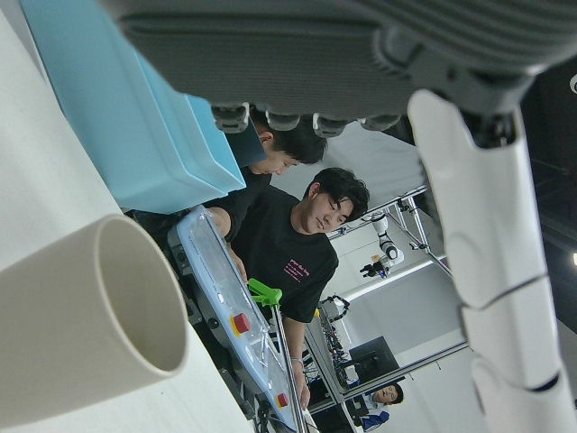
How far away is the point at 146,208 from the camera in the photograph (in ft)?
1.817

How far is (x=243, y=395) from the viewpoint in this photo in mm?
649

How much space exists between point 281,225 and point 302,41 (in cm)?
139.5

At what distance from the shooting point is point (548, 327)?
88 millimetres

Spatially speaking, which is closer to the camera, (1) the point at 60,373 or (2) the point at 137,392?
(1) the point at 60,373

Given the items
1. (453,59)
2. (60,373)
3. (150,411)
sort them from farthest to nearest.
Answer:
1. (150,411)
2. (60,373)
3. (453,59)

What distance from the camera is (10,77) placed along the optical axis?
356 mm

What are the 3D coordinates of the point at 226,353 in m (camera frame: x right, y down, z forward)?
(-0.096, 0.211, 0.635)

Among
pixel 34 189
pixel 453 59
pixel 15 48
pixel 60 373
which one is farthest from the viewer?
pixel 15 48

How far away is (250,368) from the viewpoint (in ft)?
2.063

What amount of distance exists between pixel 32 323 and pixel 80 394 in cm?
3.6

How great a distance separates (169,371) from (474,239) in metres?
0.151

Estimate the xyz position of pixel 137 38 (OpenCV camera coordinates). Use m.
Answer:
(-0.028, -0.032, 0.076)

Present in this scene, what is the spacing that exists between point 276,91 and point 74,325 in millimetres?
125

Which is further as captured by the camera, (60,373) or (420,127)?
(60,373)

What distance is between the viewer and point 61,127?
406 mm

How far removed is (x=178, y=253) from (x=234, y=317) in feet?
0.431

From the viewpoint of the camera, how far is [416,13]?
0.061 meters

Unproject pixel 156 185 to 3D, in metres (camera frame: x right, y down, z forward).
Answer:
(-0.147, -0.032, 0.459)

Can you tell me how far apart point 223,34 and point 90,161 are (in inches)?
16.27

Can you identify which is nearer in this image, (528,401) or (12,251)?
(528,401)

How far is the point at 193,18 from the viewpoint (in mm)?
71

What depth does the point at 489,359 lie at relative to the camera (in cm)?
9.8
